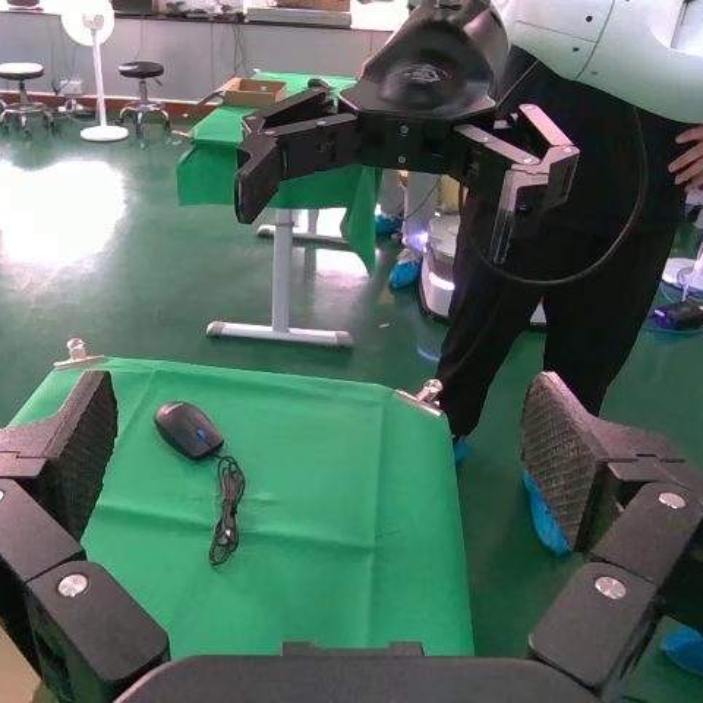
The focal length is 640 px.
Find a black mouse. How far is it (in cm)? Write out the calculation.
Position in the image: (186, 431)
Endpoints: (164, 405), (213, 454)
Span in the image = √((213 − 164)² + (454 − 405)²) = 69 px
Physical span ≈ 9.4 cm
Distance = focal length × physical span ÷ span in the image = 640 × 9.4 ÷ 69 = 87.2 cm
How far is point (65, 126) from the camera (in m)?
4.805
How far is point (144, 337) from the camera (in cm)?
242.3
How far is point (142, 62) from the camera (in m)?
4.478
